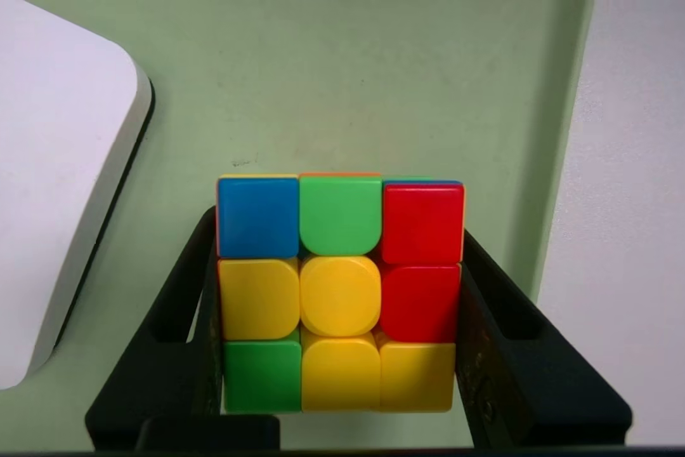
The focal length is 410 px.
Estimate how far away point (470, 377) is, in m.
0.094
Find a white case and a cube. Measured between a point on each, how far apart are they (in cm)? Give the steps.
White case: at (7, 216), depth ~ 13.1 cm
Cube: at (340, 291), depth ~ 10.0 cm
Difference in the image plane ~ 10.6 cm
Depth difference = 13.1 - 10.0 = 3.1 cm
Straight-line distance = sqrt(difference in the image plane**2 + depth difference**2) = sqrt(10.6**2 + 3.1**2) = 11.0 cm
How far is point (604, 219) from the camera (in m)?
0.154
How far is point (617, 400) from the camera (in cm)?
7.0
